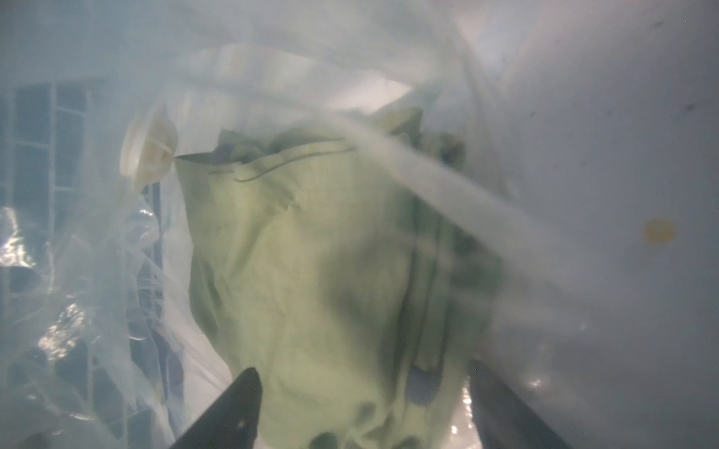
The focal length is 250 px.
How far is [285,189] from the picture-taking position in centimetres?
11.9

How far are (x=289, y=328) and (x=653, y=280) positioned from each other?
0.405 ft

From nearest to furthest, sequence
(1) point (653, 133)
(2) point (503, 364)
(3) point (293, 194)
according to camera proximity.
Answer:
(1) point (653, 133) < (2) point (503, 364) < (3) point (293, 194)

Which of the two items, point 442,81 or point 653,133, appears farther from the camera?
point 442,81

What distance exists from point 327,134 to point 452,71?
2.53 inches

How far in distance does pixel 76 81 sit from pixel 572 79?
2.193 ft

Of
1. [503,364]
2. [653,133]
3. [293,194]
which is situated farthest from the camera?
[293,194]

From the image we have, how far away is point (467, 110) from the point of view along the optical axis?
99mm

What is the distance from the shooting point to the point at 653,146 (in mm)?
68

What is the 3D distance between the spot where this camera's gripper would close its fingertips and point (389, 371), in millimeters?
12

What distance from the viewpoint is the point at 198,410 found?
27.0 centimetres

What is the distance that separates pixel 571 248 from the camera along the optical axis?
79 mm

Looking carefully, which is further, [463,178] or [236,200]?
[236,200]

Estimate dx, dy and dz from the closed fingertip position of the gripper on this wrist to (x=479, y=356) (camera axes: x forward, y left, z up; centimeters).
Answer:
(0.1, -4.4, 0.6)

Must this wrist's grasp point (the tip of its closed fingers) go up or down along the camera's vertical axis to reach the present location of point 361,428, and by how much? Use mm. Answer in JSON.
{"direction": "down", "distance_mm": 25}

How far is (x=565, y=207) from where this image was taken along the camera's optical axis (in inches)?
3.14

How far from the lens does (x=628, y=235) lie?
0.07 metres

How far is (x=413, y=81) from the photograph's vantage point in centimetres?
11.5

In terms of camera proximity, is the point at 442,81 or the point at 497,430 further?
the point at 442,81

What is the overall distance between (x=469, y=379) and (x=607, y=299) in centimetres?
4.9

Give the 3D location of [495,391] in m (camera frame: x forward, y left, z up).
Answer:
(0.077, -0.041, -0.046)

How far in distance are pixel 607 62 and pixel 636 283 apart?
0.06 metres

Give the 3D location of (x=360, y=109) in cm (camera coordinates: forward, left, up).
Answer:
(13.4, 0.1, 6.0)

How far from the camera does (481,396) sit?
0.270 ft

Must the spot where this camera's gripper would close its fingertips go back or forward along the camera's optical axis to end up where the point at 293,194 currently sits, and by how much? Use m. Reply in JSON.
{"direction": "forward", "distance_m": 0.023}

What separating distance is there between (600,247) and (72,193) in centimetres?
64.8

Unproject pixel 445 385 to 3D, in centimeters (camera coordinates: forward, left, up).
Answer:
(9.9, -3.3, -5.7)
